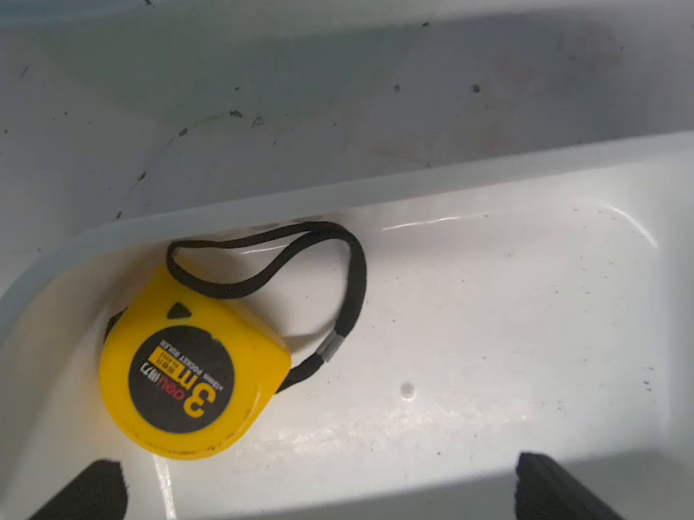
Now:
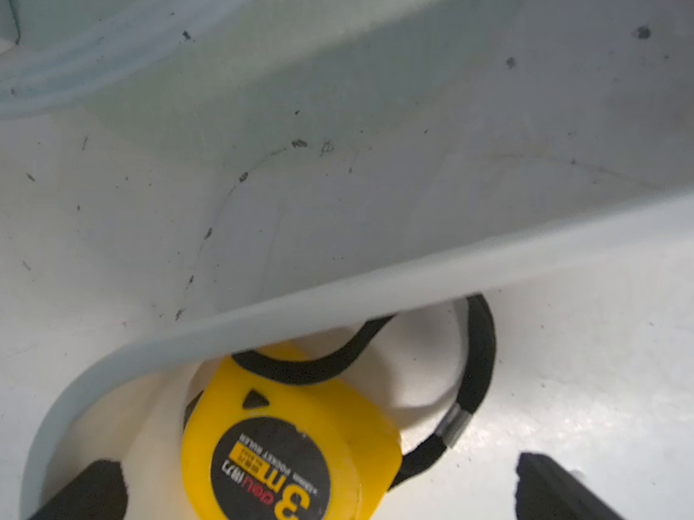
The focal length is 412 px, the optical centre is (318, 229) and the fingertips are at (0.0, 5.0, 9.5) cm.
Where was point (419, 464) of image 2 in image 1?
[303, 374]
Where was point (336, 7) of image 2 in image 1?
[279, 14]
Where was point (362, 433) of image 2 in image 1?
[264, 344]
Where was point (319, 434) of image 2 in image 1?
[230, 341]
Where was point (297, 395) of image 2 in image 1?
[215, 309]
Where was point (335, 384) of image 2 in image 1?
[244, 309]
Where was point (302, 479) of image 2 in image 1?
[211, 378]
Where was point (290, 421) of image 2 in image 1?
[207, 330]
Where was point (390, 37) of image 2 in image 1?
[317, 48]
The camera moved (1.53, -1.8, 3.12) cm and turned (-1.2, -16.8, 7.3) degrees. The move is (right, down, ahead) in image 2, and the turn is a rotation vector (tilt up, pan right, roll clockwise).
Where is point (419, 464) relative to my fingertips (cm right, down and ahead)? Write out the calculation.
In image 1: (303, 374)
Lens distortion: small
Without the rotation = (303, 374) rotated by (1.2, 16.8, -7.3) degrees = (445, 363)
Parallax in y = 363 − 464 = -101 px
Pixels from centre = 363 − 229 = 134 px
Depth = (focal length × move down − pixels from centre × move ahead) / parallax = (412 × (-1.8) − 134 × 3.12) / (-101) = (-741.6 − 418.08) / (-101) = -1159.68 / (-101) = 11.5 cm
Right of the camera ≈ 2.8 cm
Down from the camera ≈ 6.1 cm
From the fingertips = (right, down, depth) − fingertips = (2.8, 6.1, 11.5) − (0.0, 5.0, 9.5) = (2.8, 1.1, 2.0) cm
Between the fingers? no
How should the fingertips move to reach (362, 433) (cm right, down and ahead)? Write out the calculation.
In image 1: (264, 344)
Lens distortion: small
Without the rotation = (264, 344) rotated by (1.2, 16.8, -7.3) degrees = (400, 334)
Parallax in y = 334 − 433 = -99 px
Pixels from centre = 334 − 229 = 105 px
Depth = (focal length × move down − pixels from centre × move ahead) / parallax = (412 × (-1.8) − 105 × 3.12) / (-99) = (-741.6 − 327.6) / (-99) = -1069.2 / (-99) = 10.8 cm
Right of the camera ≈ 1.1 cm
Down from the camera ≈ 5.0 cm
From the fingertips = (right, down, depth) − fingertips = (1.1, 5.0, 10.8) − (0.0, 5.0, 9.5) = (1.1, 0.0, 1.3) cm
Between the fingers? maybe
